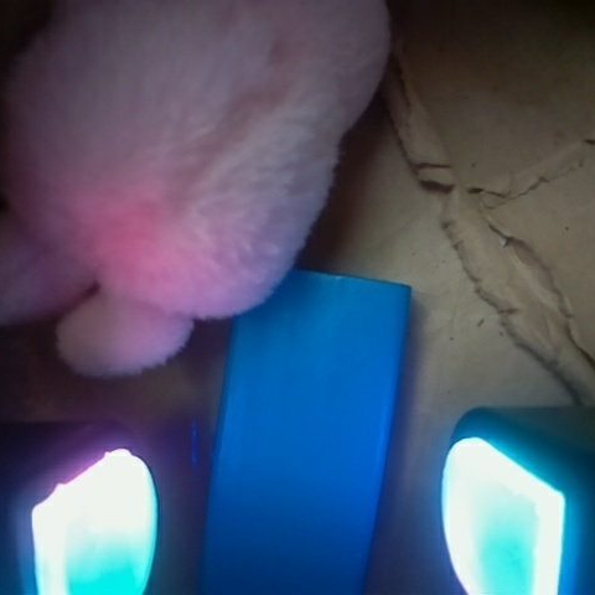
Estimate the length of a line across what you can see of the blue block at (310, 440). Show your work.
Real size: about 3.6 cm
Edges: (220, 426), (385, 452)
Apparent size = sqrt((385 - 220)^2 + (452 - 426)^2) = 167 px
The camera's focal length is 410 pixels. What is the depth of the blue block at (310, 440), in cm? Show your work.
Distance from the camera = focal length * real size / apparent size = 410 * 3.6 / 167 = 8.8 cm
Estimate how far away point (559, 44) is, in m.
0.094
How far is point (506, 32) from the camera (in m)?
0.098
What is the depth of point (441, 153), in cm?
10.0
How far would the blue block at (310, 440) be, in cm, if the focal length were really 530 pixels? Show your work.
Distance from the camera = focal length * real size / apparent size = 530 * 3.6 / 167 = 11.4 cm
